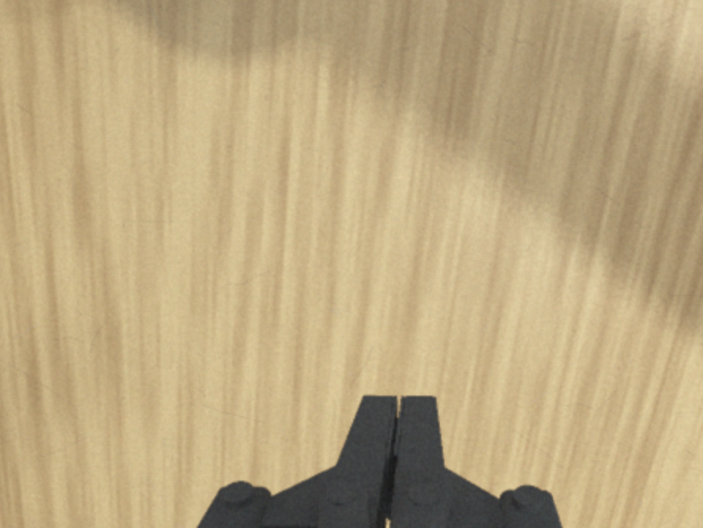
Moving straight along its axis, the tool tip reaches the level of the surface at [98, 260] after 7.3 inches.
To be level with the surface at [451, 259], the gripper must still advance 7.2 inches.
Taken left-right from the claw, the surface at [451, 259] is located 0.3 inches to the right.
